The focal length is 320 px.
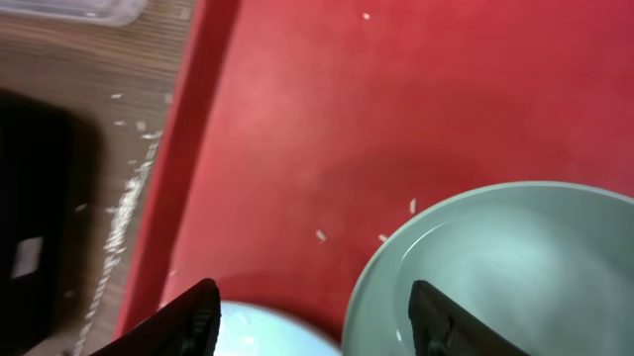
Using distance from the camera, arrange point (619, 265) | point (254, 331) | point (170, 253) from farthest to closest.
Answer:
point (170, 253) → point (254, 331) → point (619, 265)

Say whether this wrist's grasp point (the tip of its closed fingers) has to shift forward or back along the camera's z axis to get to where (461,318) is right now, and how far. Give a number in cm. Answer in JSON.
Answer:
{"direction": "back", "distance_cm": 2.7}

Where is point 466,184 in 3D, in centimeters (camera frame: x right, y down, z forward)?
(6.9, 0.3, 14.5)

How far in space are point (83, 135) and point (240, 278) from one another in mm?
136

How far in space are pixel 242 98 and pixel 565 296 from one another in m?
0.176

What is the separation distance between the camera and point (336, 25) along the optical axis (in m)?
0.156

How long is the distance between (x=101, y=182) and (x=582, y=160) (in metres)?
0.255

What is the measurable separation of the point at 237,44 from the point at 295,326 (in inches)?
5.77

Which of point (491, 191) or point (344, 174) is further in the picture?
point (344, 174)

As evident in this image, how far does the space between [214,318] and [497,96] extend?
142 millimetres

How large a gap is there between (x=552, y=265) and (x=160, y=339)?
15.1cm

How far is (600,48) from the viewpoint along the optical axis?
130 millimetres

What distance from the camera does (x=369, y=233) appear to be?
15.7cm

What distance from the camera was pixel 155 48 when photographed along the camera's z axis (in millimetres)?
186

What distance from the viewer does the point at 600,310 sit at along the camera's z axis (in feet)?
0.433

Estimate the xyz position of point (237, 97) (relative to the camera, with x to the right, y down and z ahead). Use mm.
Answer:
(-41, -43, 172)

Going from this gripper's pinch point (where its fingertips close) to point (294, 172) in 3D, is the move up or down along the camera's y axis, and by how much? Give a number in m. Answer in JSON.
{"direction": "up", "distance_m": 0.037}

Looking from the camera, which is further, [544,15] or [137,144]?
[137,144]

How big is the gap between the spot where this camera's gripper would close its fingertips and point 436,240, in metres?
0.069

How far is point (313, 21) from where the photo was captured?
159 mm

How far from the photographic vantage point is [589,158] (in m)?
0.133

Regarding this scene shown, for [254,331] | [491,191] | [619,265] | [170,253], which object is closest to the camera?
[491,191]

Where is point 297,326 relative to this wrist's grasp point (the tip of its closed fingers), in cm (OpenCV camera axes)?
(-0.8, 3.7, 5.8)

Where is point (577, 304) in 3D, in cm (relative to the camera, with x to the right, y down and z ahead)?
(11.1, 5.4, 13.5)

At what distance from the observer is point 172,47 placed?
0.602ft

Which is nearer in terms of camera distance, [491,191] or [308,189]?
[491,191]

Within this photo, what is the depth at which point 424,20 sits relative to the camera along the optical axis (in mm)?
146
